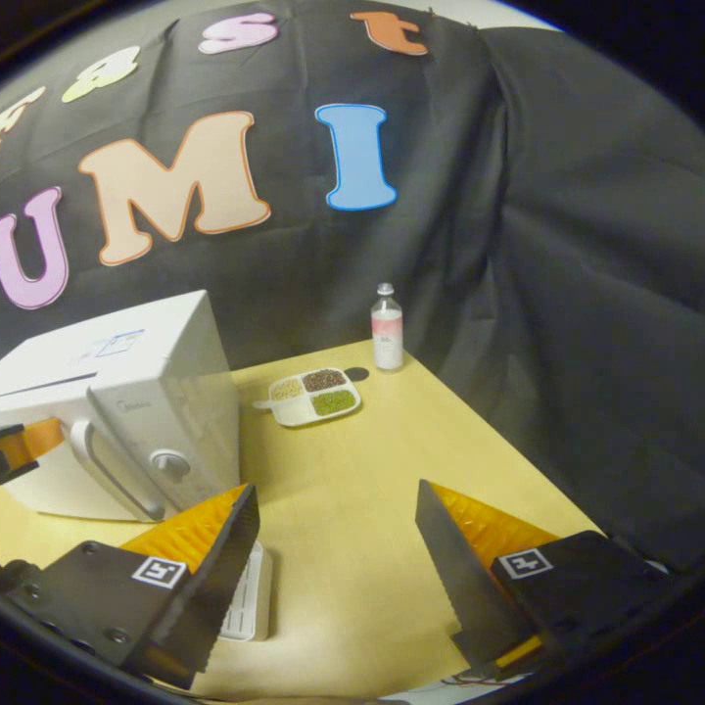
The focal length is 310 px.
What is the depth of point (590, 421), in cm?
55.9
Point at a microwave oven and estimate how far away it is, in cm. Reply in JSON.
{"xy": [122, 375], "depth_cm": 23.4}
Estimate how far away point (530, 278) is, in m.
0.636
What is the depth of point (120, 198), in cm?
42.9
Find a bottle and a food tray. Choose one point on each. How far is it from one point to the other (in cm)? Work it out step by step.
Bottle: at (389, 316), depth ≈ 56.0 cm
Food tray: at (297, 393), depth ≈ 58.4 cm
Gap in the image plane ≈ 23.5 cm
Depth gap = 58.4 - 56.0 = 2.4 cm
Total distance = √(gap in the image plane² + depth gap²) = √(23.5² + 2.4²) = 23.6 cm
